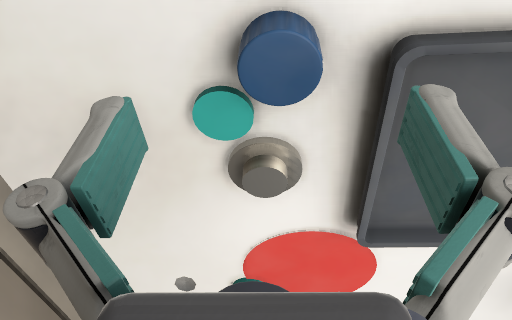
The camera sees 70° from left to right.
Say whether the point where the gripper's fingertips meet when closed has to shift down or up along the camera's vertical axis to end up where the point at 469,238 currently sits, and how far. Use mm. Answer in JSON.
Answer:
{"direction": "down", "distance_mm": 33}

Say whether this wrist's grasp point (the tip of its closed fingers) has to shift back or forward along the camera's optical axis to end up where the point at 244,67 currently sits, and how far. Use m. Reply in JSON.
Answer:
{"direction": "forward", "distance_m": 0.018}

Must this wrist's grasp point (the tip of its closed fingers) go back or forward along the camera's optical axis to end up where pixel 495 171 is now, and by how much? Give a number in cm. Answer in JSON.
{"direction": "back", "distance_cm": 4.4}

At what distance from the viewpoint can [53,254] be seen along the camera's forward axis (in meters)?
0.09

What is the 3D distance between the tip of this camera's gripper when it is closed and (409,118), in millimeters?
49

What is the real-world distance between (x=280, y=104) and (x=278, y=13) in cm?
3.8

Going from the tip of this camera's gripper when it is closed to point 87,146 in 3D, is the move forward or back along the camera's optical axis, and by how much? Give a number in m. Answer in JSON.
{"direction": "back", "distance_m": 0.026}

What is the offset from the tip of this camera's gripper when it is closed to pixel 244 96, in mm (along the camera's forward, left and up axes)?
(49, 11, 16)

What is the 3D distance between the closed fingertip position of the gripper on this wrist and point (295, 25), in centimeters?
4.2

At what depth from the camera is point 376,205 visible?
0.781 feet

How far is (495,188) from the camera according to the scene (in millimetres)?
88

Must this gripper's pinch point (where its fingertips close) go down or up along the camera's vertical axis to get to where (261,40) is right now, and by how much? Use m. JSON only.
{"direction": "up", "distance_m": 0.032}

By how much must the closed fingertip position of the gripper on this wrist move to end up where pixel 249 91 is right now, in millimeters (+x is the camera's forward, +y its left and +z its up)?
(26, 8, 15)

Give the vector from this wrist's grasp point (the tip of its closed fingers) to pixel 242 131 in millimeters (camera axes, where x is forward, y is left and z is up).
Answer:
(61, 12, 0)

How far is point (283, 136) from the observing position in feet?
0.67

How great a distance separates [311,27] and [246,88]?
3.8cm

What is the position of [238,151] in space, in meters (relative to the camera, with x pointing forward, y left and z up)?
(0.207, 0.010, 0.005)

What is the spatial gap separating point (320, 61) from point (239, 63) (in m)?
0.03

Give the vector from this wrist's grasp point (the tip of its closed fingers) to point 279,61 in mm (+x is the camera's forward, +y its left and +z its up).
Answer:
(16, -5, 25)

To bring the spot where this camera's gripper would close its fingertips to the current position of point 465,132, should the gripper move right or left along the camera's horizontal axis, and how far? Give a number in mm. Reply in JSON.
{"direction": "right", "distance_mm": 55}
